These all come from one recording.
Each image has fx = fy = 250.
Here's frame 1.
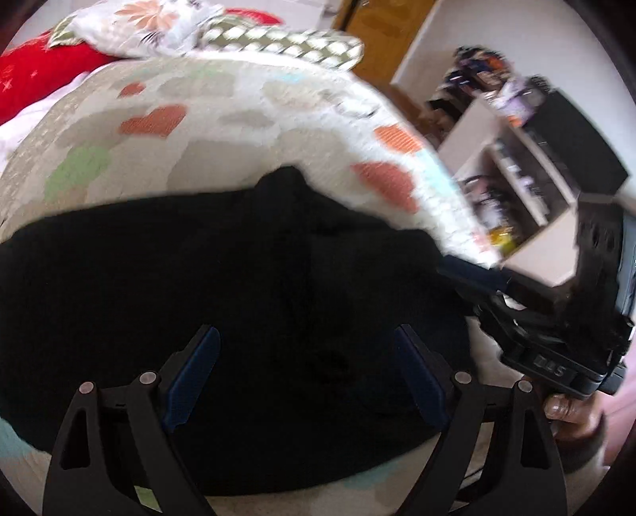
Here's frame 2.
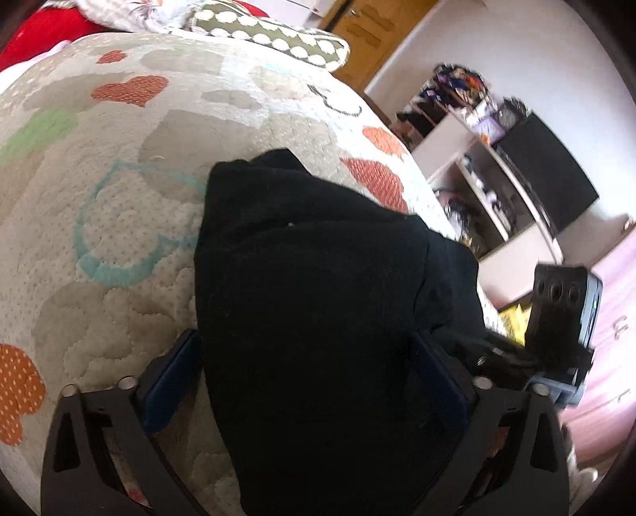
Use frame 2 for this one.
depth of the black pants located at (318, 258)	114 mm
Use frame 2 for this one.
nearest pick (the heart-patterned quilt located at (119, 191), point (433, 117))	the heart-patterned quilt located at (119, 191)
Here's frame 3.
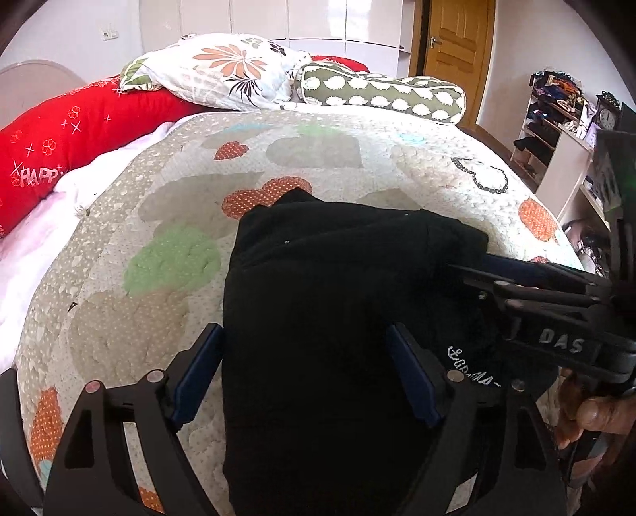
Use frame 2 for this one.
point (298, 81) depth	337 mm
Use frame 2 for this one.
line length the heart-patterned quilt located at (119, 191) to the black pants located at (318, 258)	125 mm
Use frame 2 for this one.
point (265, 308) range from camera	99 mm
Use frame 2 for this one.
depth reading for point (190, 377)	86 mm
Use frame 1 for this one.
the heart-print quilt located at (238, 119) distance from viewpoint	262 mm
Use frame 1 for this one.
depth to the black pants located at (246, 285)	141 mm
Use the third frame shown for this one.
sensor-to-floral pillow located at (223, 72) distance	390 mm
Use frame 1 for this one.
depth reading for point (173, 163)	199 mm
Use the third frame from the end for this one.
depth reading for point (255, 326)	131 mm
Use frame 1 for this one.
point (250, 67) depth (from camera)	369 mm
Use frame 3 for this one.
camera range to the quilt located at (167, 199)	246 mm
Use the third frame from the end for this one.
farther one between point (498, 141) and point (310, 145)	point (498, 141)
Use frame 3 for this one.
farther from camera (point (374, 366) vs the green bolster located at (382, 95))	the green bolster located at (382, 95)
